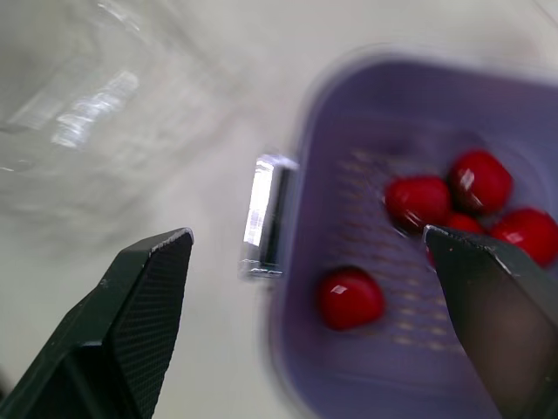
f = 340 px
### What is the range offset of point 359,166 behind point 493,244? Reply in plain English.
115mm.

### What distance separates point 339,256 from the camera? Reply in plain English.
Estimated at 184mm.

### is point 379,270 behind point 465,240 depth-wise
yep

### Pick the nearer of point 153,313 and point 62,183. Reply in plain English.
point 153,313

